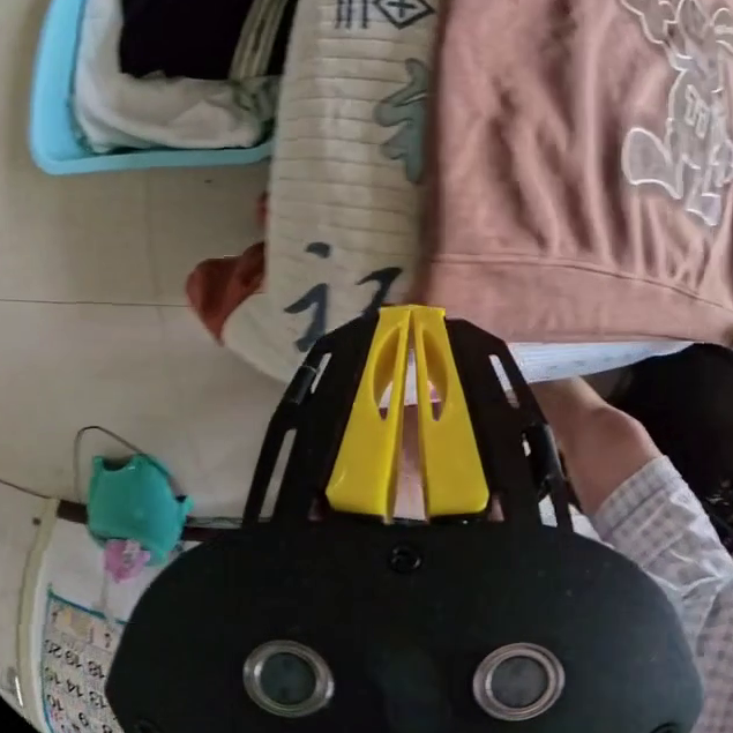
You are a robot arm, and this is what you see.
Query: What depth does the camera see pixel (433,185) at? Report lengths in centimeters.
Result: Approximately 12.7 centimeters
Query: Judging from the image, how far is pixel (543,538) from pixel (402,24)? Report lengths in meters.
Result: Approximately 0.193 meters
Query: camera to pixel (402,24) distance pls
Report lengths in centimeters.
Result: Approximately 9.3 centimeters
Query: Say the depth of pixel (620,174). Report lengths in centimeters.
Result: Approximately 13.9 centimeters
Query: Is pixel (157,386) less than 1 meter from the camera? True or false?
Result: True
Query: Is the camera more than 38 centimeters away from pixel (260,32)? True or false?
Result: False
